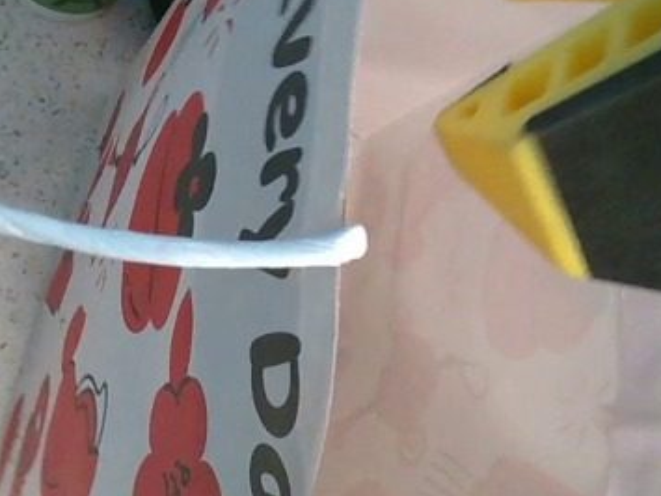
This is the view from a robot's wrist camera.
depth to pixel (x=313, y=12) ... 122 mm
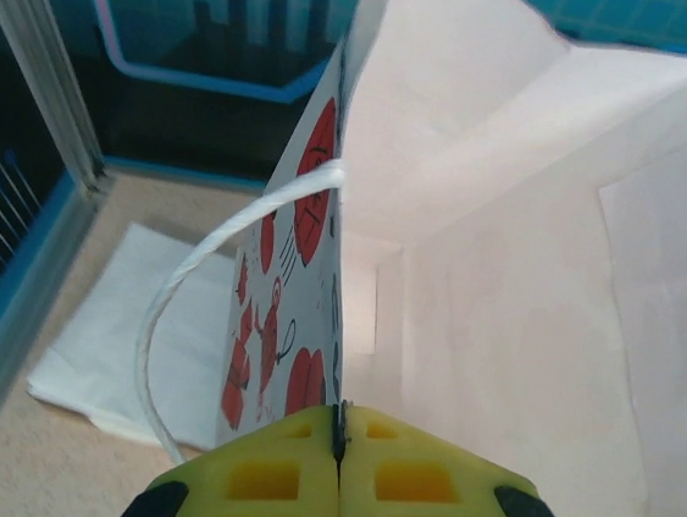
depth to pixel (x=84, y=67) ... 577 mm
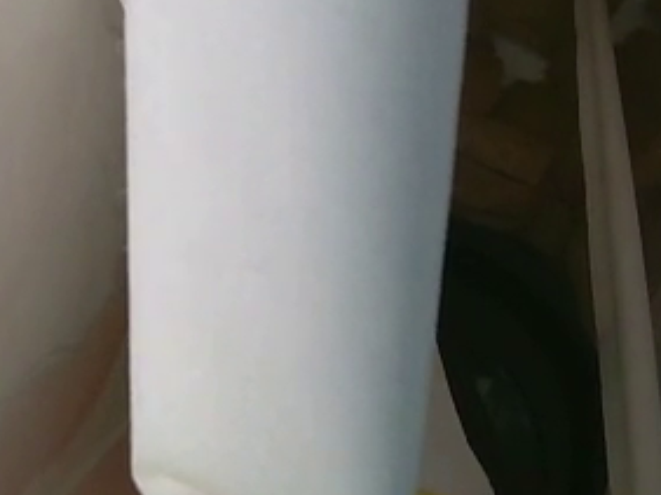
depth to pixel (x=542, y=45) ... 267 mm
